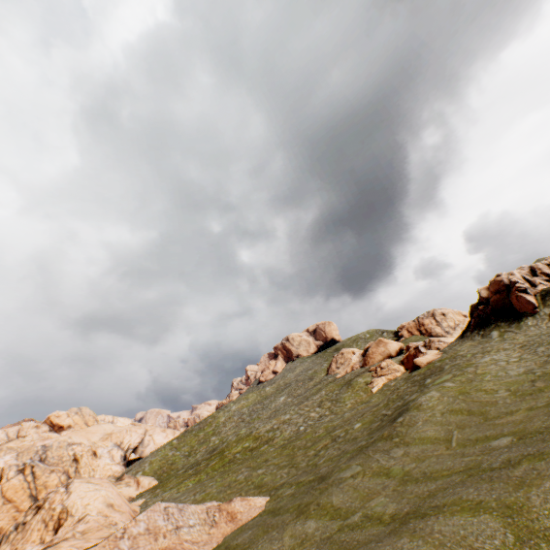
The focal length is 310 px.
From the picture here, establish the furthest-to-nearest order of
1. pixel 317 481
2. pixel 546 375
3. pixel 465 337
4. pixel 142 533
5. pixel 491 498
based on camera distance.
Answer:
pixel 465 337 → pixel 546 375 → pixel 317 481 → pixel 142 533 → pixel 491 498

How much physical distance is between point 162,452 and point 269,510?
66245 millimetres

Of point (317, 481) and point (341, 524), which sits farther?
point (317, 481)

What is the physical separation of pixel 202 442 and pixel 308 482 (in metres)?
61.5

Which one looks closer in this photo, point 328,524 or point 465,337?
point 328,524

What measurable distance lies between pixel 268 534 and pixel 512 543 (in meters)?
9.23

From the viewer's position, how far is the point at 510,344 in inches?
1059

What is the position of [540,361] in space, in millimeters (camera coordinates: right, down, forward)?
(17251, 5729, 20715)

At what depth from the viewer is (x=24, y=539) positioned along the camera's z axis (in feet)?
85.7

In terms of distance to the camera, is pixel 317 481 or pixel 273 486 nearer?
pixel 317 481

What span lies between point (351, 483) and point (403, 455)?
2.84 m

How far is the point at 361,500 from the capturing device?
11533 millimetres

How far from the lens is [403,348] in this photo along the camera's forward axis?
7081cm

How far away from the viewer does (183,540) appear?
13.6 m

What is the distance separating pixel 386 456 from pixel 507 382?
9810mm

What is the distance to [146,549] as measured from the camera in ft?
41.8

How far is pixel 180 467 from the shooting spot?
196 ft

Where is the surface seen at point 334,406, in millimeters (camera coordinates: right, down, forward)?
(9440, 21502, 49800)

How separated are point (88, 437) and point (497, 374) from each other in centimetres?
9125

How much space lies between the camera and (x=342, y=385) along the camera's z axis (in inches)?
2330

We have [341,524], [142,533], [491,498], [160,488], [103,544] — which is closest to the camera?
[491,498]

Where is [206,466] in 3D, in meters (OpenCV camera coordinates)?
(-10.42, 28.94, 45.49)

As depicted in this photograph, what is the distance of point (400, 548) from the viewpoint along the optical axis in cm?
624
